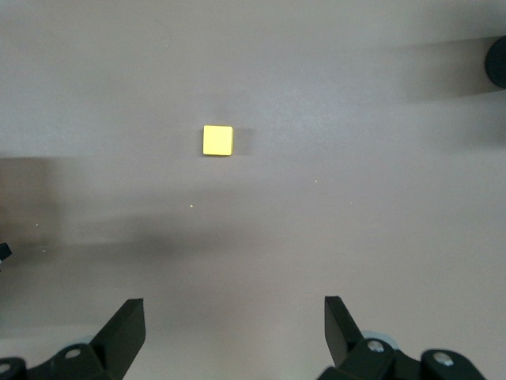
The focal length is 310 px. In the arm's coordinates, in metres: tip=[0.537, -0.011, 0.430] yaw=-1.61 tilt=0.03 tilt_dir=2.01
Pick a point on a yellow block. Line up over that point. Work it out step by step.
Yellow block: pixel (218, 136)
Going straight down, the gripper lands at: (253, 192)
Error right in the image: about -0.056 m
Error up in the image: about 0.106 m
Image right, in the arm's axes = (cos(yaw), sin(yaw)) = (cos(-1.61), sin(-1.61)) = (-0.039, -0.999)
Image up, in the arm's axes = (-sin(yaw), cos(yaw)) = (0.999, -0.039)
Move = error right * image right + error up * image up = -0.056 * (-0.039, -0.999) + 0.106 * (0.999, -0.039) = (0.108, 0.052) m
New position = tip + move = (0.537, -0.011) + (0.108, 0.052) = (0.645, 0.041) m
Distance to move = sqrt(0.108^2 + 0.052^2) = 0.120 m
Lined up before moving (within 0.02 m)? 0.120 >= 0.02, so no
